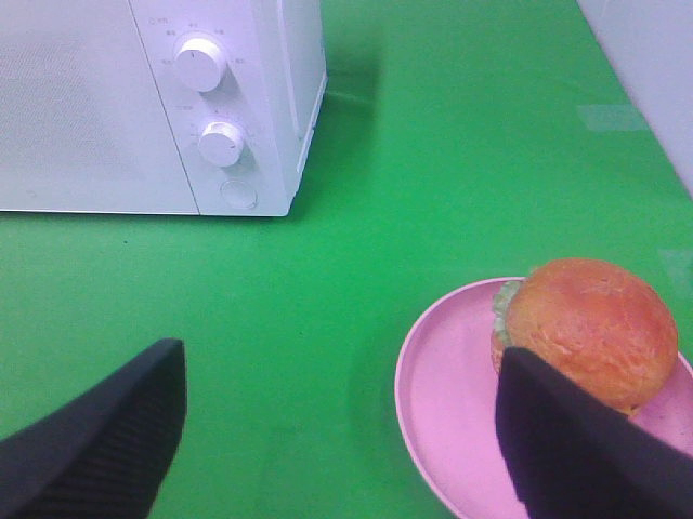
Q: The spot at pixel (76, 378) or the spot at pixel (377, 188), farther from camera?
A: The spot at pixel (377, 188) sits farther back.
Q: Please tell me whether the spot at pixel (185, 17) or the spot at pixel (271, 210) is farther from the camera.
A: The spot at pixel (271, 210), by depth.
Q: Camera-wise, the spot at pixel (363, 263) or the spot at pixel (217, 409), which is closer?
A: Should be the spot at pixel (217, 409).
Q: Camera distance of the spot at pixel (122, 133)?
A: It's about 0.487 m away.
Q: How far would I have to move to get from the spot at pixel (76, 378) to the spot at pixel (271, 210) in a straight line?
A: Roughly 0.223 m in a straight line.
